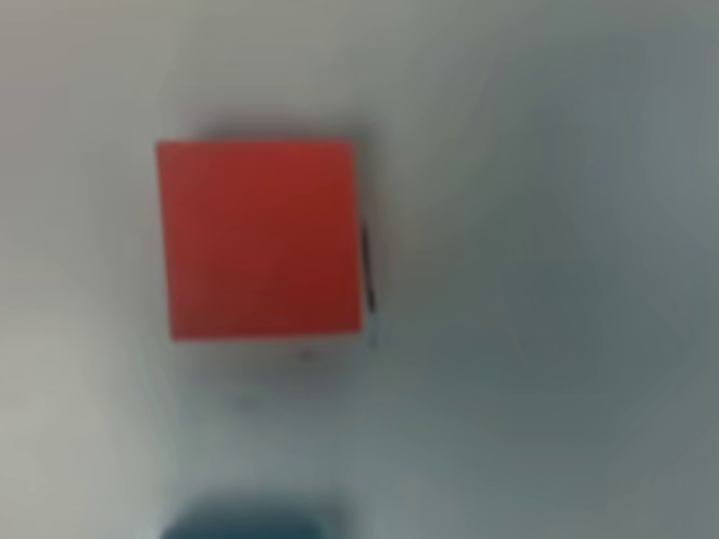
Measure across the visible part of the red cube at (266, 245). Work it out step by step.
True span ≈ 4.2 cm
Endpoints: (258, 137), (274, 337)
Span in pixels = √((274 − 258)² + (337 − 137)²) = 201 px
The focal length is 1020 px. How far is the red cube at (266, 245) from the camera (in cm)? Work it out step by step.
Depth = focal length × true span / span in pixels = 1020 × 4.2 / 201 = 21.3 cm
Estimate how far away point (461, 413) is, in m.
0.261
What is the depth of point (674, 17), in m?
0.263
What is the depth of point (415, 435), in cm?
25.9
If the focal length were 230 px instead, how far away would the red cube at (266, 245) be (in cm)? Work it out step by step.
Depth = focal length × true span / span in pixels = 230 × 4.2 / 201 = 4.8 cm
